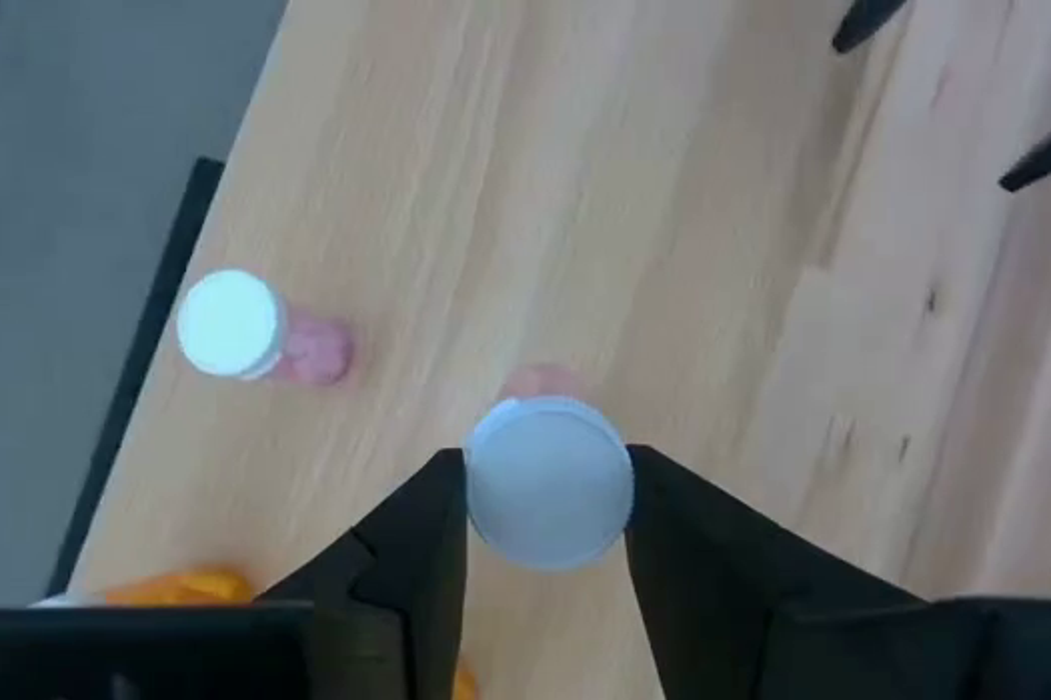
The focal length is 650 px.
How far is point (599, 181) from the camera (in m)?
0.21
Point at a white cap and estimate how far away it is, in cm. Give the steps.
Pixel: (547, 459)
Opposite edges: (545, 396), (554, 568)
Size in the image = sqrt((554 - 545)**2 + (568 - 396)**2) = 172 px
Actual size ~ 2.6 cm
Distance from the camera = focal length * actual size / size in the image = 650 * 2.6 / 172 = 9.8 cm
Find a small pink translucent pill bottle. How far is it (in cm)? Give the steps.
Pixel: (249, 339)
Opposite edges: (255, 379), (273, 291)
Size in the image = sqrt((273 - 255)**2 + (379 - 291)**2) = 90 px
Actual size ~ 2.2 cm
Distance from the camera = focal length * actual size / size in the image = 650 * 2.2 / 90 = 15.9 cm
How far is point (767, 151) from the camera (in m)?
0.20
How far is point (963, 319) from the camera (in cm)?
32.6
